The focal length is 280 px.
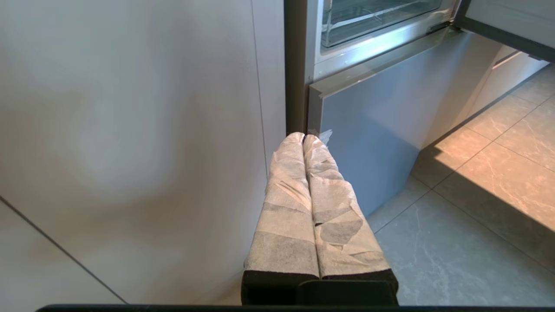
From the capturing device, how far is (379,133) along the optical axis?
0.852m

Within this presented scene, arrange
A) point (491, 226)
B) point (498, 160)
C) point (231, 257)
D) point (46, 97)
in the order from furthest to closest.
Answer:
point (498, 160), point (491, 226), point (231, 257), point (46, 97)

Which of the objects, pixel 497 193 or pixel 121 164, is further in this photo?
pixel 497 193

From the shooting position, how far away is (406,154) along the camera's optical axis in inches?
43.69

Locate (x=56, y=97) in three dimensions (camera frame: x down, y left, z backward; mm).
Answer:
(-79, 302, -389)

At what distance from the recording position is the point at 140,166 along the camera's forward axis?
1.742ft

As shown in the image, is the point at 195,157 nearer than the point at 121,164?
No

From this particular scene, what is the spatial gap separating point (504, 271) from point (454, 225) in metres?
0.233

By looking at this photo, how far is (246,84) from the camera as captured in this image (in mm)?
565

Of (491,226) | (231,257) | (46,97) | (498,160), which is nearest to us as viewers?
(46,97)

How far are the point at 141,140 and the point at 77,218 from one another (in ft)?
0.627

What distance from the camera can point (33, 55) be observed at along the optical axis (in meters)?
0.349

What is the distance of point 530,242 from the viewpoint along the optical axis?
3.900 ft

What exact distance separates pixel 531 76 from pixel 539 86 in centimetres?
11.9

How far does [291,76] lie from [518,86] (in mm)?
2084

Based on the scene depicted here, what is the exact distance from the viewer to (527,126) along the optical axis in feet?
5.498

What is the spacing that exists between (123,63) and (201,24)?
0.130 m

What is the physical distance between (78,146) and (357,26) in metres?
0.628

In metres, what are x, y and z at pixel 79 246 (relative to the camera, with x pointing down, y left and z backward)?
(0.179, 0.390, -0.557)

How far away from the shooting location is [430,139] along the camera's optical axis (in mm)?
1462

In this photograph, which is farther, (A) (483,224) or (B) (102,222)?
(A) (483,224)

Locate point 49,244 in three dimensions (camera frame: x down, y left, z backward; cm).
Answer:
(16.4, 41.7, -51.8)

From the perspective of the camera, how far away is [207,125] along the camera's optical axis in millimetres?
566
